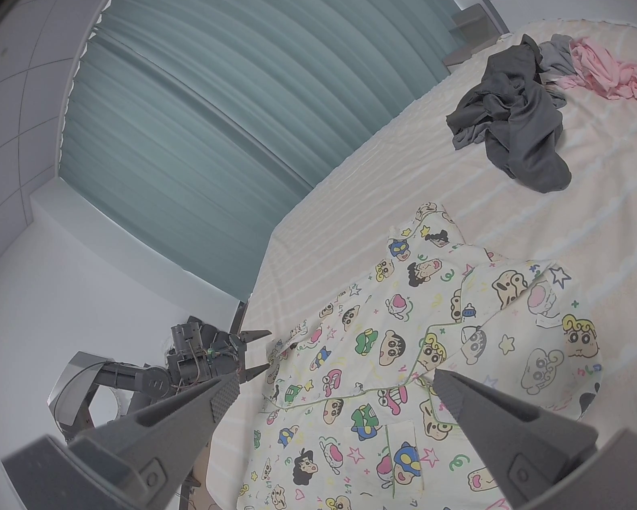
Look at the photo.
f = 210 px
Question: The spot at pixel (167, 344) is how far from the camera (m)? A rough figure will do. Tell me briefly.
Answer: About 1.77 meters from the camera.

Question: Where along the depth axis is the spot at pixel (421, 443), counting from the camera (m)? A rough figure will do. Answer in a sentence.
Answer: That's 0.16 meters.

Question: Tell me if the spot at pixel (264, 127) is farther away than the spot at pixel (399, 146).
Answer: yes

Question: Would you say the spot at pixel (292, 450) or the spot at pixel (232, 323) is farther from the camera? Answer in a sentence.
Answer: My answer is the spot at pixel (232, 323).

